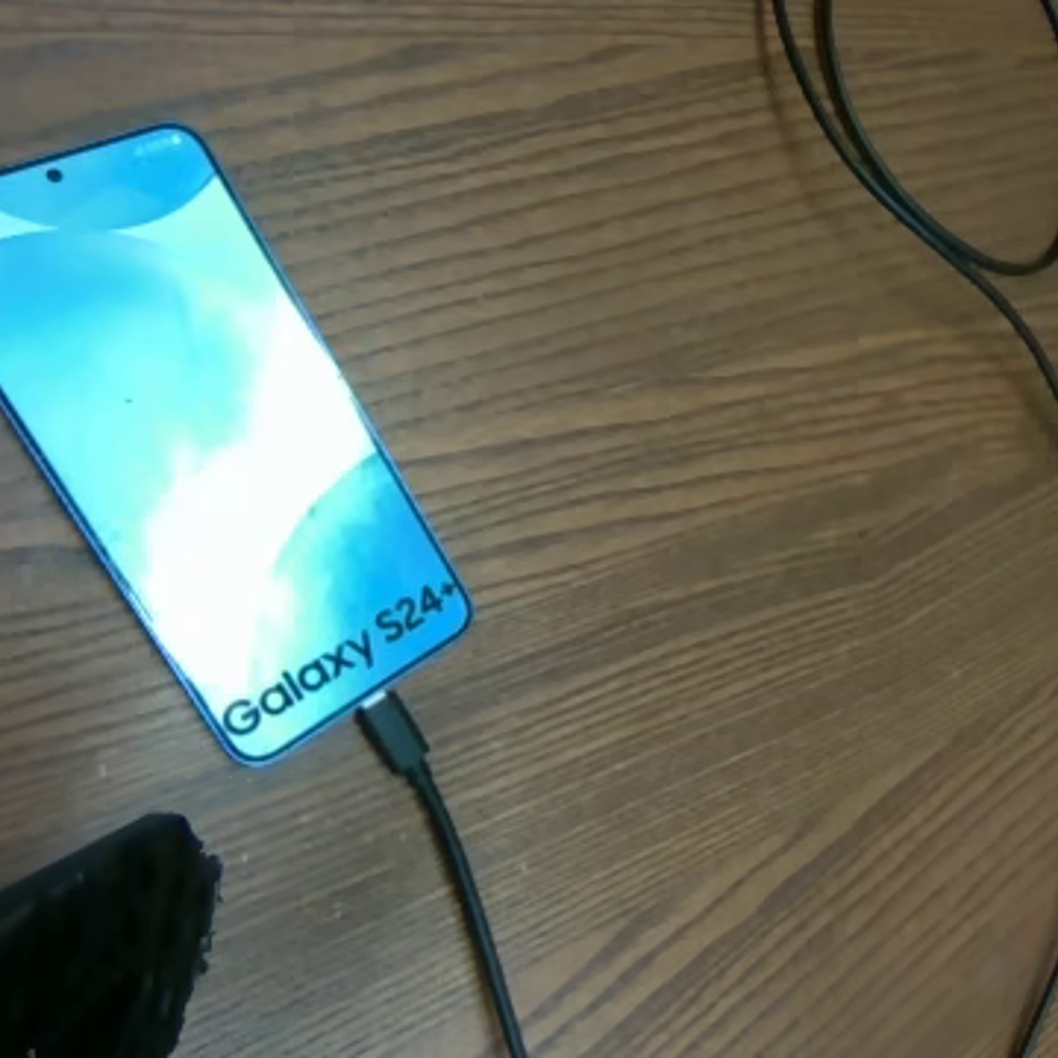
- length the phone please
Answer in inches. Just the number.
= 6.2
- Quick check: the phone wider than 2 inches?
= yes
